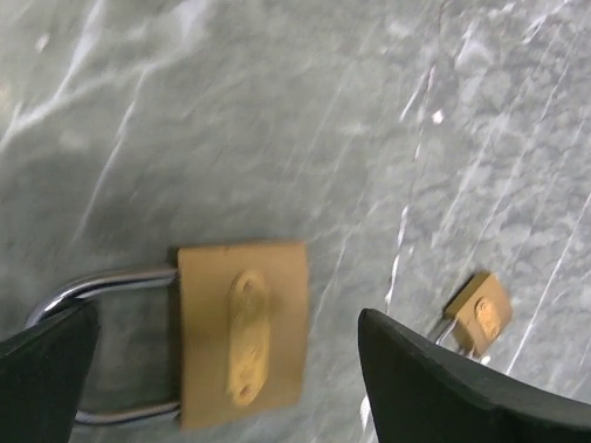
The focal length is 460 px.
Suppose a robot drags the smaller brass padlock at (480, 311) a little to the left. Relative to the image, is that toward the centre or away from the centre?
Toward the centre
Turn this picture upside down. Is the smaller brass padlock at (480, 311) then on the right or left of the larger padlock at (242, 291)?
Left
